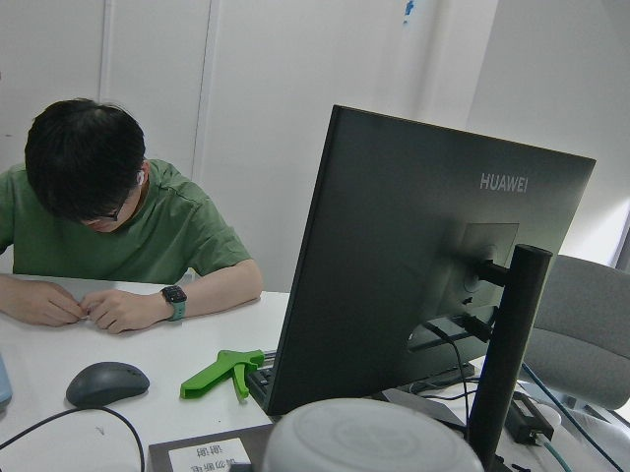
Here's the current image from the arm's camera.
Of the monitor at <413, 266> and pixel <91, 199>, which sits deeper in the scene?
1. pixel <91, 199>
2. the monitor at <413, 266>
1.

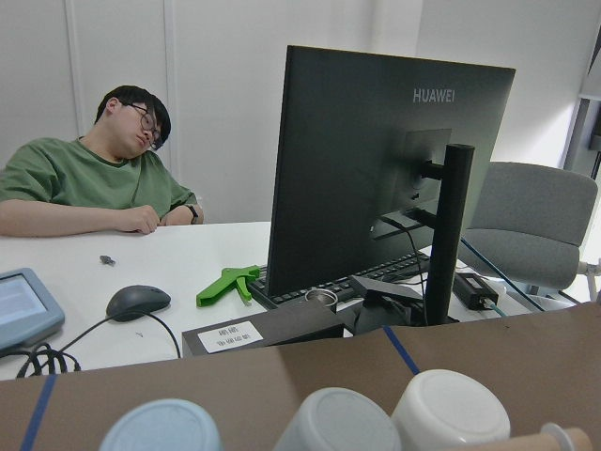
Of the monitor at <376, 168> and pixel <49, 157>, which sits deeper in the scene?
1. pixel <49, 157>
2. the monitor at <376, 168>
1.

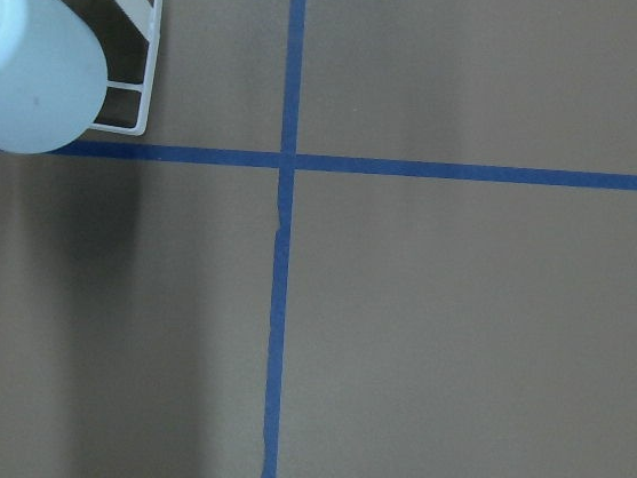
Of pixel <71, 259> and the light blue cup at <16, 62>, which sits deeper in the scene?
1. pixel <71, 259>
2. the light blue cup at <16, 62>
1.

